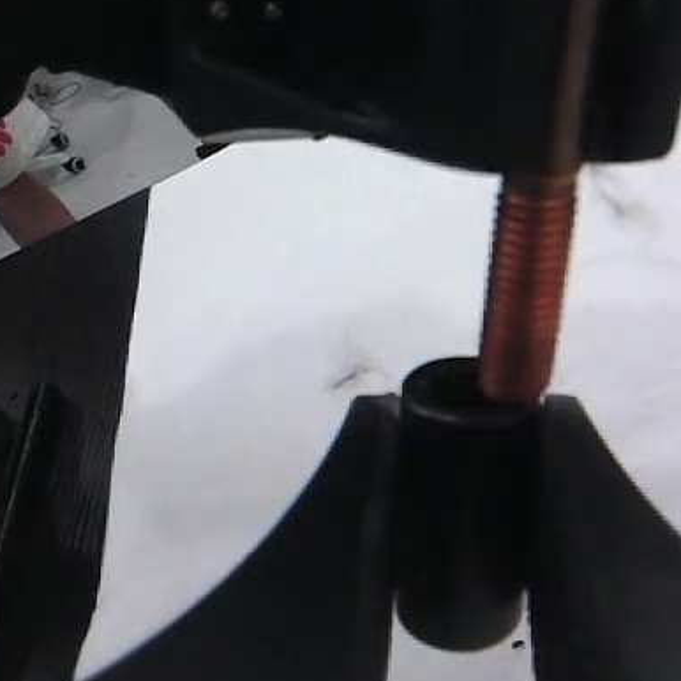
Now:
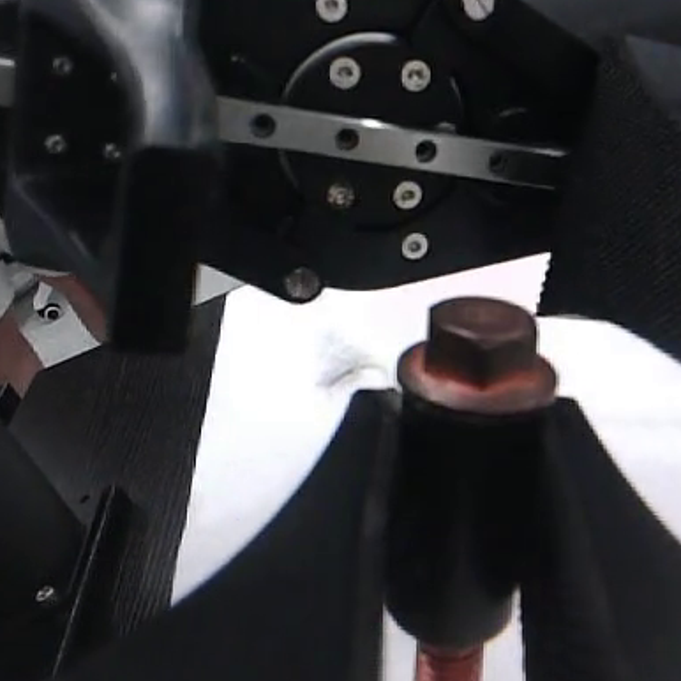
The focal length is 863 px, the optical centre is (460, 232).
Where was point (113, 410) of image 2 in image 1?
[39, 309]
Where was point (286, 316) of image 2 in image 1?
[213, 202]
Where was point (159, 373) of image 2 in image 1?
[84, 269]
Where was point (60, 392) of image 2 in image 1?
out of view
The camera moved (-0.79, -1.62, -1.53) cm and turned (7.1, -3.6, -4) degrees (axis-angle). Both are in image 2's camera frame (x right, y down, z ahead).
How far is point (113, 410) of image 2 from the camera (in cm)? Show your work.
In image 1: (39, 309)
Lens distortion: small
With the camera's turn undone = (39, 309) rotated by (-7.1, 3.6, 4) degrees = (90, 387)
Disparity in x = 90 - 113 = -23 px
Pixels from centre = 90 - 460 = -370 px
Depth = (focal length * move right - pixels from centre * move ahead) / disparity = (863 * (-0.79) - (-370) * (-1.53)) / (-23) = (-681.77 - 566.1) / (-23) = -1247.87 / (-23) = 54.3 cm
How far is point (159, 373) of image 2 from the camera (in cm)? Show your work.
In image 1: (84, 269)
Lens distortion: small
With the camera's turn undone = (84, 269) rotated by (-7.1, 3.6, 4) degrees = (138, 351)
Disparity in y = 351 - 373 = -22 px
Pixels from centre = 351 - 232 = 119 px
Depth = (focal length * move down - pixels from centre * move ahead) / disparity = (863 * (-1.62) - 119 * (-1.53)) / (-22) = (-1398.06 - (-182.07)) / (-22) = -1215.99 / (-22) = 55.3 cm
